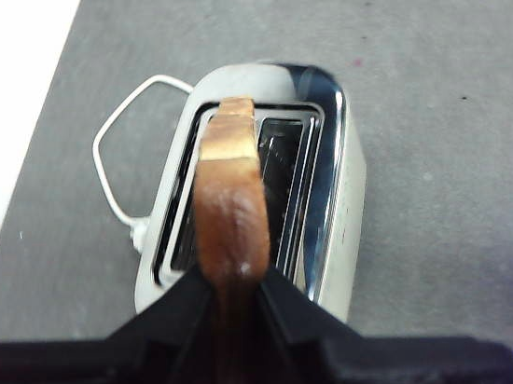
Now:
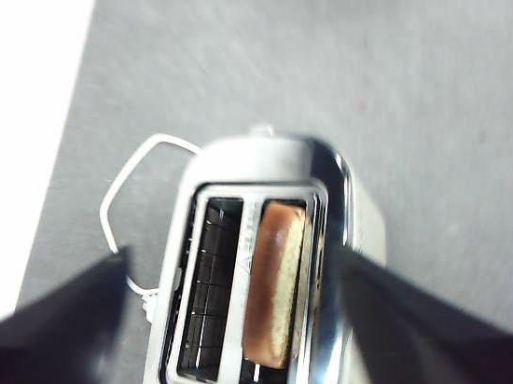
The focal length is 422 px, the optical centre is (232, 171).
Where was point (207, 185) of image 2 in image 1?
[209, 106]
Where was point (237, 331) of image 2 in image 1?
hidden
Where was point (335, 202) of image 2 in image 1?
[329, 123]
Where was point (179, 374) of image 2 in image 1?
[172, 270]
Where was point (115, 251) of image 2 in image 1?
[104, 182]
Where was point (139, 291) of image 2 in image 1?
[127, 221]
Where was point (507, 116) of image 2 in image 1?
[489, 81]
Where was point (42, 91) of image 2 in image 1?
[43, 21]
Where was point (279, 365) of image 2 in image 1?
[265, 257]
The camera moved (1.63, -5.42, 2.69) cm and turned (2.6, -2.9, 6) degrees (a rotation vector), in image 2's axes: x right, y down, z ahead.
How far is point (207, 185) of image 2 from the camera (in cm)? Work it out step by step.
Same point in image 1: (209, 106)
Lens distortion: small
With the camera's turn undone = (209, 106) rotated by (-2.6, 2.9, -6) degrees = (225, 127)
Shift in y = 127 - 185 = -58 px
Pixels from centre = 127 - 171 = -44 px
Depth = (focal length * move down - pixels from centre * move ahead) / shift = (422 * (-5.42) - (-44) * 2.69) / (-58) = (-2287.24 - (-118.36)) / (-58) = -2168.88 / (-58) = 37.4 cm
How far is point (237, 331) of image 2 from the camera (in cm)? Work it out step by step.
Same point in image 1: hidden, so can't triangulate
Depth by eye ≈ 30.7 cm
